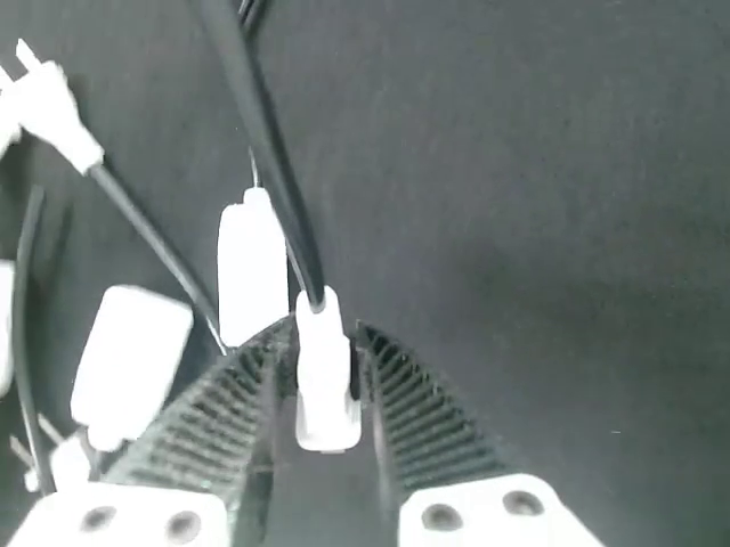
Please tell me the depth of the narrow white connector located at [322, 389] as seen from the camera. 12.0 centimeters.
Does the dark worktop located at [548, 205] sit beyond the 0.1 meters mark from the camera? Yep.
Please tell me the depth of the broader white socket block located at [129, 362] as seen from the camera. 18.7 centimeters.
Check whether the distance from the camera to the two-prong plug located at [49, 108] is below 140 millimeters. Nope.
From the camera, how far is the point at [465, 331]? 20.5 centimeters.
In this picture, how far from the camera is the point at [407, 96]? 20.8 centimeters.
